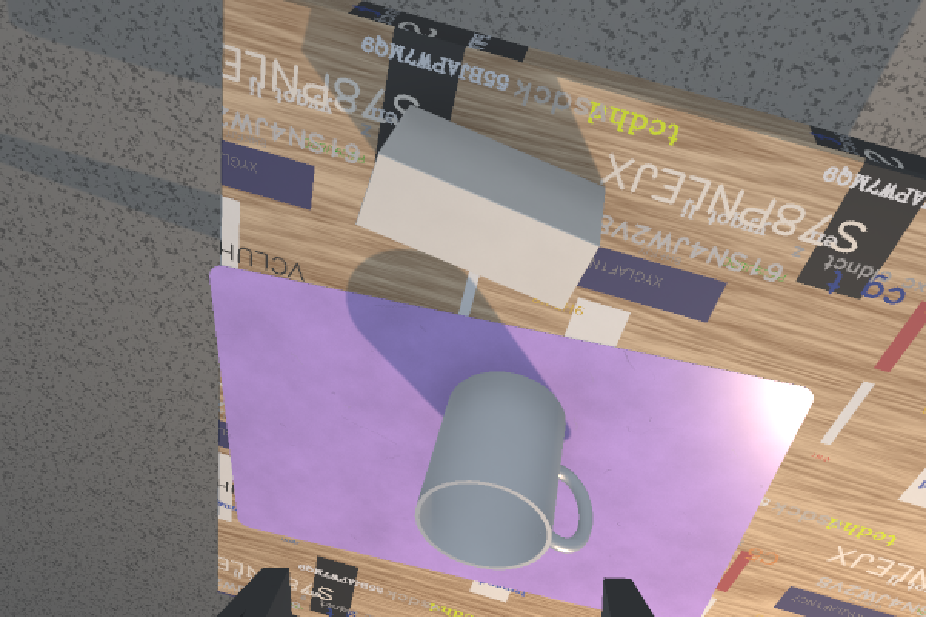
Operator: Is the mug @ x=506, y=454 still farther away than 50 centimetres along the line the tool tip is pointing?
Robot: No
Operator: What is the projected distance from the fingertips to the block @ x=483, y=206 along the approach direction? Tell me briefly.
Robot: Approximately 28.2 centimetres.
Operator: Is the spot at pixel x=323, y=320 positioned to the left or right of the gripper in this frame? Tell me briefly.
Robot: Going by the photo, left.
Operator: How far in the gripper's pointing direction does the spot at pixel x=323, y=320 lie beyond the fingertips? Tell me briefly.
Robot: Approximately 40.8 centimetres.
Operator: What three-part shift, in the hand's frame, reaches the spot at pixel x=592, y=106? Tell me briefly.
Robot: 5.3 centimetres to the right, 6.2 centimetres up and 32.3 centimetres forward to get there.
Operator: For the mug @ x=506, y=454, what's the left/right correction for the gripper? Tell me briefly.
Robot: That's 0.6 centimetres to the right.
